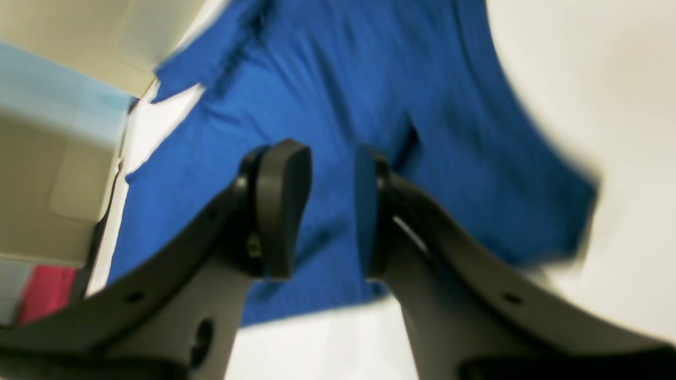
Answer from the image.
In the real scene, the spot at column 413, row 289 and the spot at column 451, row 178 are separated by 11.9 centimetres, point to point.
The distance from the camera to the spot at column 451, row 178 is 18.6 centimetres.
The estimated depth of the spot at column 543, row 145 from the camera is 16.0 centimetres.
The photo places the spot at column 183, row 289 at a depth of 6.0 centimetres.
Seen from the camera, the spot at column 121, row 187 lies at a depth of 62.9 centimetres.
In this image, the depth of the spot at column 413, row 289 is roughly 8.1 centimetres.
